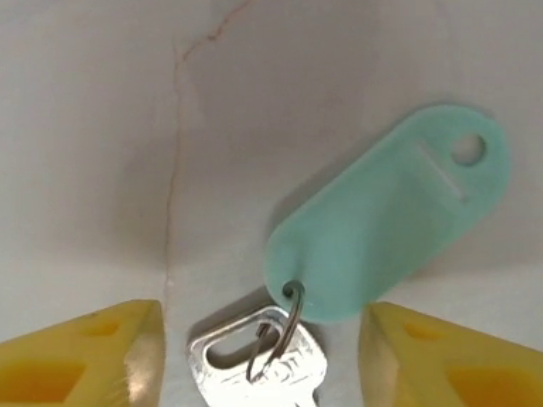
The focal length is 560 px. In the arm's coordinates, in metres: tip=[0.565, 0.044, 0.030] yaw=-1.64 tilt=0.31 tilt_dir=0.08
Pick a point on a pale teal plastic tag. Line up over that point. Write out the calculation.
Pale teal plastic tag: at (392, 214)
Spot straight below the gripper: (264, 299)
Error right in the picture ≈ 0.022 m
Error up in the picture ≈ 0.018 m
Picture right, in the arm's axes = (cos(yaw), sin(yaw)) = (cos(-1.64), sin(-1.64)) = (-0.069, -0.998)
Picture up, in the arm's axes = (-sin(yaw), cos(yaw)) = (0.998, -0.069)
Move = error right × picture right + error up × picture up = 0.022 × (-0.069, -0.998) + 0.018 × (0.998, -0.069) = (0.016, -0.023) m
New position = tip + move = (0.565, 0.044) + (0.016, -0.023) = (0.581, 0.021) m
Length of the move = √(0.016² + (-0.023)²) = 0.028 m
Already lined up (within 0.02 m)? 0.028 ≥ 0.02, so no
